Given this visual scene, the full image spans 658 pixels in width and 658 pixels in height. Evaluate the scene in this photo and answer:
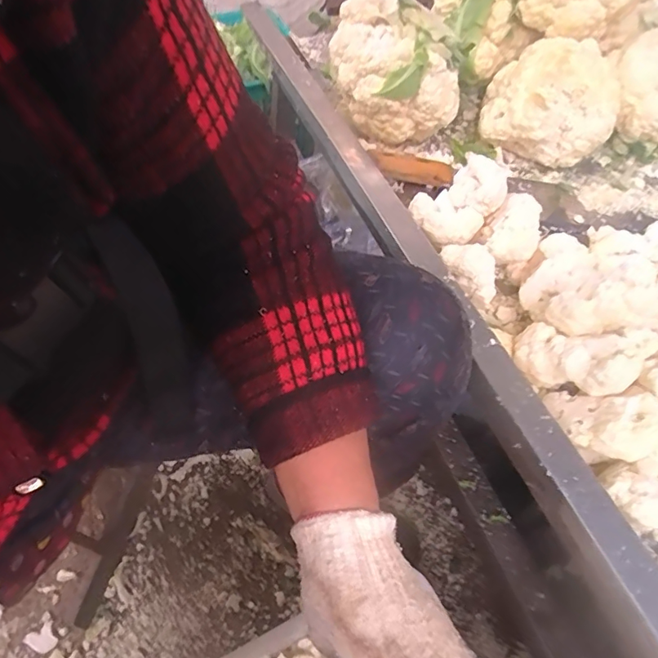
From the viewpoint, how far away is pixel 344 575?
9.94 inches

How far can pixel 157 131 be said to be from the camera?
22.5 centimetres

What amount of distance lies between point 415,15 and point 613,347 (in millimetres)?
462

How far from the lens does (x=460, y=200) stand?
1.769 ft

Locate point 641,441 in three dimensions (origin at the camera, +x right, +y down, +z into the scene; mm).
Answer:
(239, 87, 380)

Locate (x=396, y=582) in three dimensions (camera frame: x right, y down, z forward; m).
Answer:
(0.035, 0.134, 0.249)

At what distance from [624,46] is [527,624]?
751mm

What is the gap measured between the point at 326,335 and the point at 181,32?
17.8 cm

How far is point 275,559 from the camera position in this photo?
0.707 m

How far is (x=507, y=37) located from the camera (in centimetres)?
72.9

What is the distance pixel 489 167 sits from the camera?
52.5cm

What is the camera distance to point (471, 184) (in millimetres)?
530

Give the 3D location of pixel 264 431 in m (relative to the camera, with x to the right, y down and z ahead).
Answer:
(-0.042, 0.067, 0.308)

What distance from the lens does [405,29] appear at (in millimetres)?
619

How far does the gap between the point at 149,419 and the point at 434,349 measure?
0.237 metres

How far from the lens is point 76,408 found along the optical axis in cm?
31.0

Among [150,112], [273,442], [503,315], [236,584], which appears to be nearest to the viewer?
[150,112]

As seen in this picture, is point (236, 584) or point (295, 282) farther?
point (236, 584)

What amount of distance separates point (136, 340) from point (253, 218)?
110 mm

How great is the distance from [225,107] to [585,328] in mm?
354

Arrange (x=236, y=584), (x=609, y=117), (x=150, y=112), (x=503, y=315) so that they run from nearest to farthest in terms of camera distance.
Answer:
(x=150, y=112) < (x=503, y=315) < (x=609, y=117) < (x=236, y=584)

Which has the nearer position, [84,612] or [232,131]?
[232,131]

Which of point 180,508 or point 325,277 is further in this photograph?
point 180,508
